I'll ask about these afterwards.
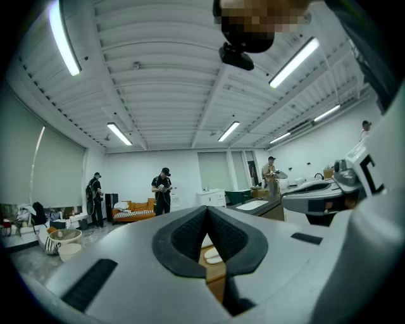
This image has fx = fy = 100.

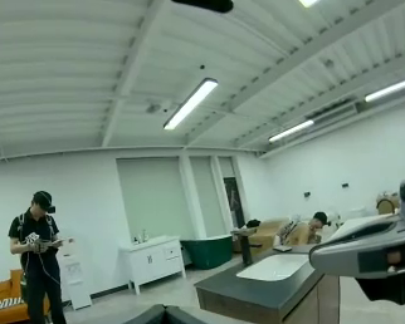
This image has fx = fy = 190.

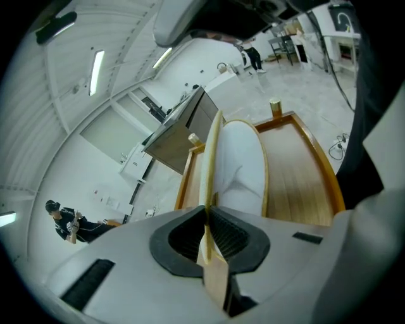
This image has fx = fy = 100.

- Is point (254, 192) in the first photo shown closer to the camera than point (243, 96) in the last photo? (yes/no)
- No
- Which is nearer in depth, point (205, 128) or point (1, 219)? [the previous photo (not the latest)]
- Point (1, 219)
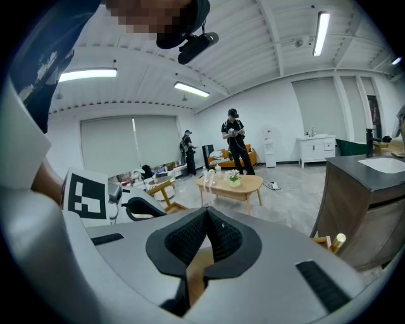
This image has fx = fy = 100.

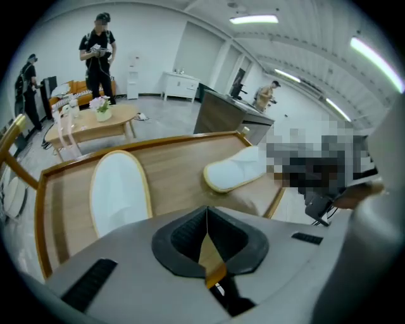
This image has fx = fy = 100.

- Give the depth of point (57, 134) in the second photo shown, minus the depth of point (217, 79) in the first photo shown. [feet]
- 4.2 ft
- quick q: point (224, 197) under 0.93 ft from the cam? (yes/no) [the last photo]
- Yes
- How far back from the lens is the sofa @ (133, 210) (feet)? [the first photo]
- 8.7 ft
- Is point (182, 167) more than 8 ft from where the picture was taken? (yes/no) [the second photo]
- Yes
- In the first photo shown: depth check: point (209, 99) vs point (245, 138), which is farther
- Point (245, 138)
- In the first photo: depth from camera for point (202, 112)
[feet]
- 7.4 ft
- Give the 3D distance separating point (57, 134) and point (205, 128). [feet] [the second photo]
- 8.9 ft
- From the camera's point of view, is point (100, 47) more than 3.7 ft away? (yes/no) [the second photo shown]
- Yes
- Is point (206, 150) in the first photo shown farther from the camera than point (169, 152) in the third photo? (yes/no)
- Yes
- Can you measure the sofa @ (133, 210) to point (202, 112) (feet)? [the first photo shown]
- 12.6 ft
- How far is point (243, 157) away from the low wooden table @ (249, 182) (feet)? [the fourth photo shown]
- 3.2 ft
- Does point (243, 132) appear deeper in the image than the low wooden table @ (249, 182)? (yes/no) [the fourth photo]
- Yes
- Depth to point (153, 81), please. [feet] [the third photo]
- 12.9 ft
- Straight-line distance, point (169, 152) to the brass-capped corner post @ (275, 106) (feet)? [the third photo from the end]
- 2.1 ft
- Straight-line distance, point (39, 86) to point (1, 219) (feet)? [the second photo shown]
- 6.9 ft
